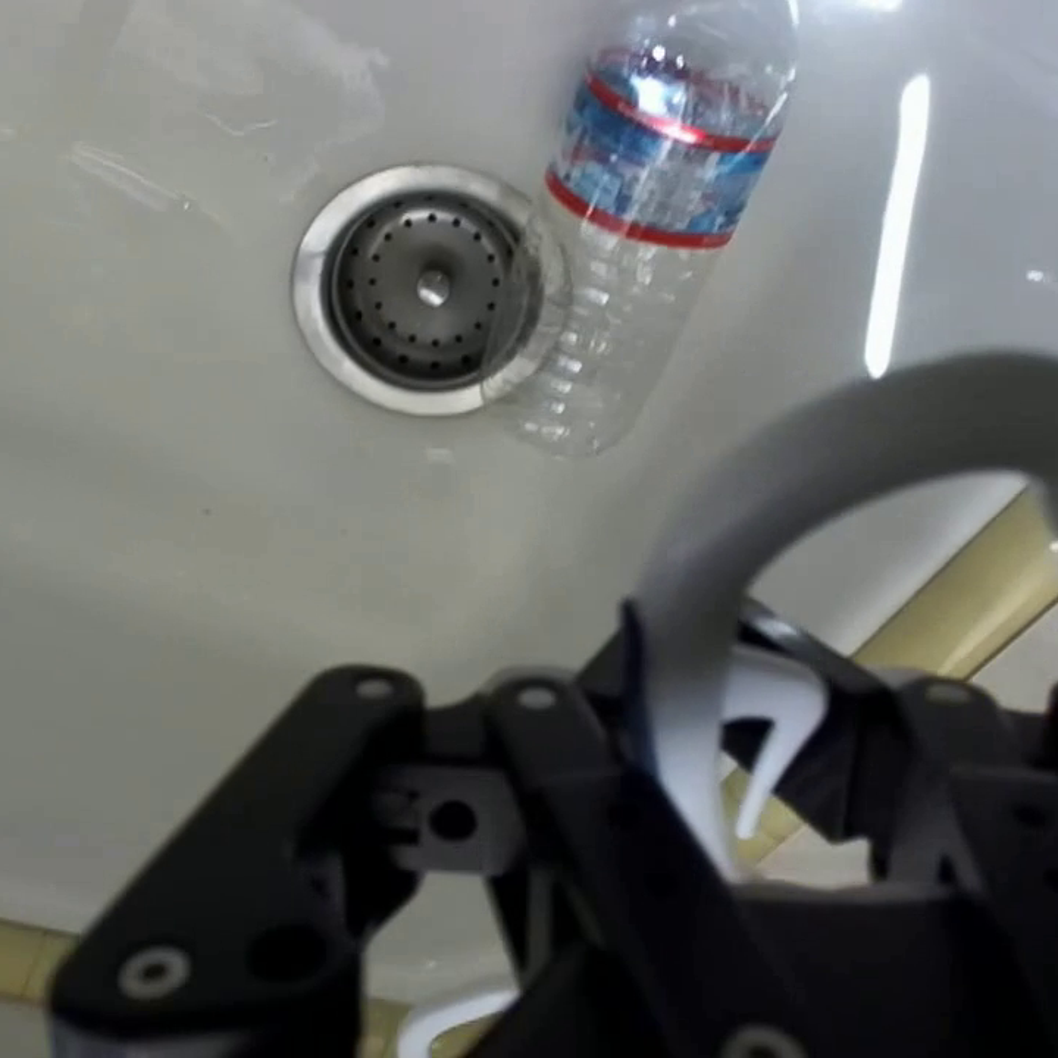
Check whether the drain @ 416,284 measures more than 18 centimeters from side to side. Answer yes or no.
No.
